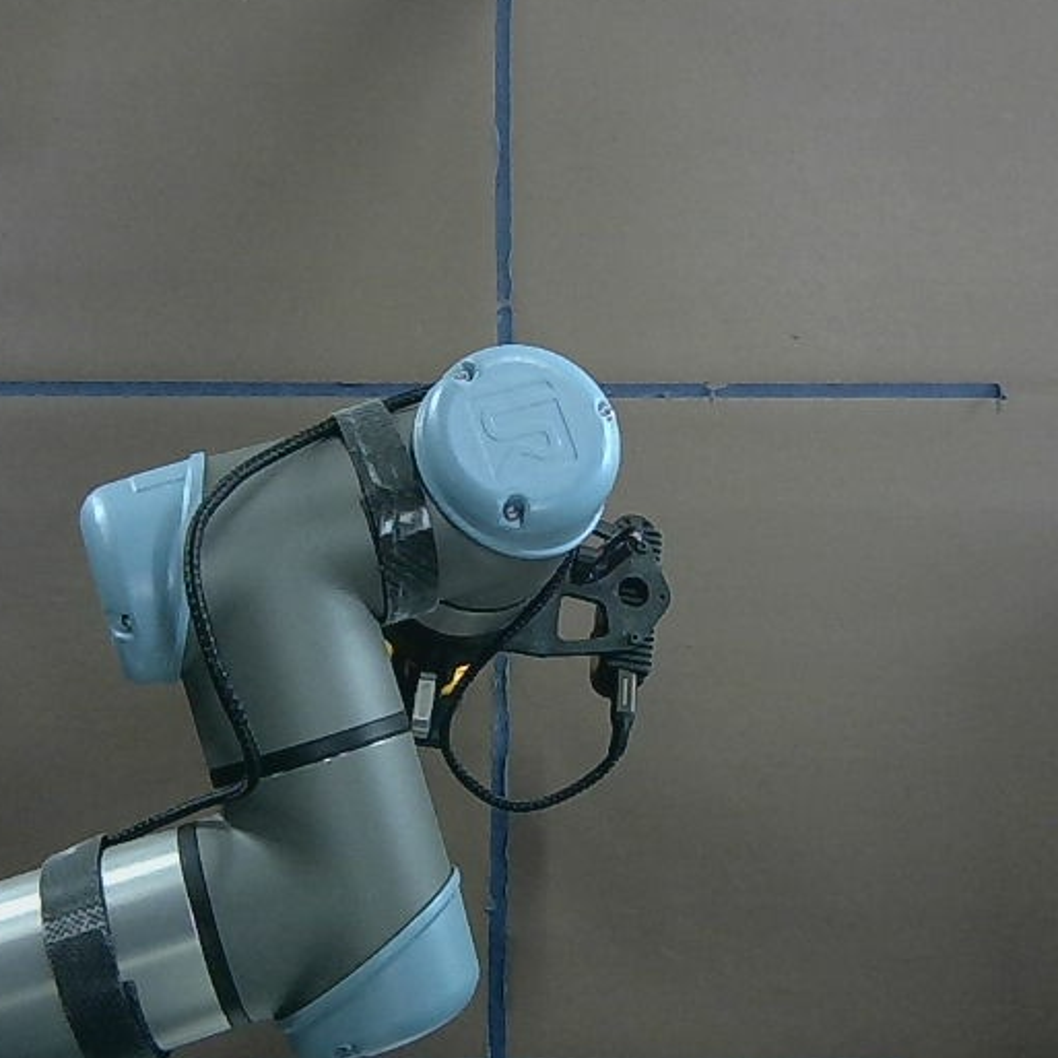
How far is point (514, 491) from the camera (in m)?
0.509
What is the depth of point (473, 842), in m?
0.796
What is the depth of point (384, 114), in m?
0.974
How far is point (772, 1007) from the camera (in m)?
0.768
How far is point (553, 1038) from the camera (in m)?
0.762
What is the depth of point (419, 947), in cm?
50.2
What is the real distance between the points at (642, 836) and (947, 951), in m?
0.176
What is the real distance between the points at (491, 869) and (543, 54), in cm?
55.3
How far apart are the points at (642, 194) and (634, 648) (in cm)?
39.8
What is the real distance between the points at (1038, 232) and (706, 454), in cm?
27.4
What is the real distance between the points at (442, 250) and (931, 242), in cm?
31.8
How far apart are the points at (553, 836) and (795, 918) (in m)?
0.139
